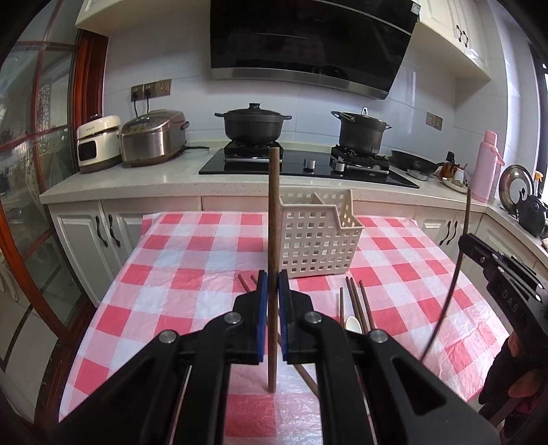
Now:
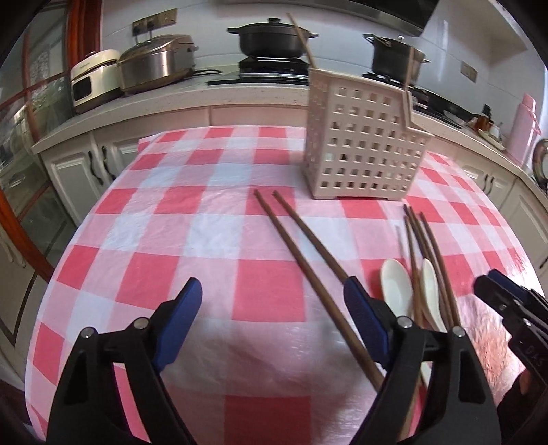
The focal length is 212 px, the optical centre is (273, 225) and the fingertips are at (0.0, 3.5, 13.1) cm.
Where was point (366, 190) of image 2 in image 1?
[315, 271]
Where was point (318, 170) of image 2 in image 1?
[279, 262]
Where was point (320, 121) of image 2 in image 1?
[278, 232]
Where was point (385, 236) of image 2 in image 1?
[327, 301]
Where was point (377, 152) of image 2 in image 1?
[319, 247]
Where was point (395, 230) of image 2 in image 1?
[335, 297]
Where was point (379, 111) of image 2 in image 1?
[318, 222]
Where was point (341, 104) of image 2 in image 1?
[290, 222]
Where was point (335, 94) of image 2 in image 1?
[286, 217]
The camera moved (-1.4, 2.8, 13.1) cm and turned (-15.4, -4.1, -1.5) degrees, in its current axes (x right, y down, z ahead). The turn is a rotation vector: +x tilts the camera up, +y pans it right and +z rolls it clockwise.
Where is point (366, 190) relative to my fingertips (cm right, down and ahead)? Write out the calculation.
Match in image 1: (315, 271)
Lens distortion: too large to triangulate
Depth ~ 24.5 cm
Right of the camera ~ 11.7 cm
Down from the camera ~ -4.4 cm
From the fingertips = (right, down, depth) - fingertips = (11.7, -4.4, 24.5) - (0.0, 3.5, 13.1) = (11.7, -7.9, 11.4) cm
Between the fingers? no
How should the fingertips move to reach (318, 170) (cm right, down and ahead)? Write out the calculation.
Match in image 1: (279, 262)
Lens distortion: too large to triangulate
Depth ~ 22.5 cm
Right of the camera ~ 5.0 cm
Down from the camera ~ -6.0 cm
From the fingertips = (right, down, depth) - fingertips = (5.0, -6.0, 22.5) - (0.0, 3.5, 13.1) = (5.0, -9.5, 9.4) cm
Between the fingers? no
